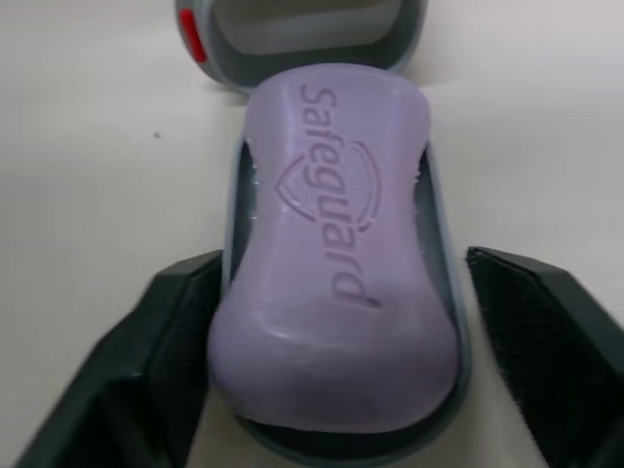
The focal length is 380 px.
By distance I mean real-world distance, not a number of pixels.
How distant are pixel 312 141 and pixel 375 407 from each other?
0.178 ft

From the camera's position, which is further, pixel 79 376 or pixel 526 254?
pixel 526 254

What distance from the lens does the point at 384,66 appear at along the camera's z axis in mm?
118

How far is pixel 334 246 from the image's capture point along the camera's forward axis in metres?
0.070

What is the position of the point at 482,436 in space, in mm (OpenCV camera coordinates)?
(34, 41, 77)

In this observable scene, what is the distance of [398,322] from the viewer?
0.067m

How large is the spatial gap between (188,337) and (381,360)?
36 mm

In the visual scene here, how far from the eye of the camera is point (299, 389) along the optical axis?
6.4cm

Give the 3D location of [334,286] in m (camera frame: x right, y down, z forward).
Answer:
(0.004, 0.009, 0.067)

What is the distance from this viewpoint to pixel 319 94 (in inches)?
3.50

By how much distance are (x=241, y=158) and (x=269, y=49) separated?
0.136 ft

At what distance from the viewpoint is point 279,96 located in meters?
0.089

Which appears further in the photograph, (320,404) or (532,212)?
(532,212)

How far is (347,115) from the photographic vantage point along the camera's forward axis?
0.286ft

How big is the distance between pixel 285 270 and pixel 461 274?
0.049 m

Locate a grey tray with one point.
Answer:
[443, 293]

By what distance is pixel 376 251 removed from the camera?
73 mm
